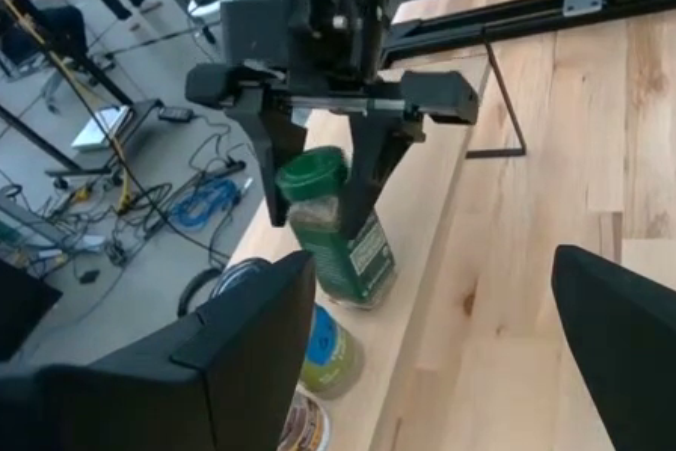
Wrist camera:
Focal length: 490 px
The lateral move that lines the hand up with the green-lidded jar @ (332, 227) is five centimetres left.
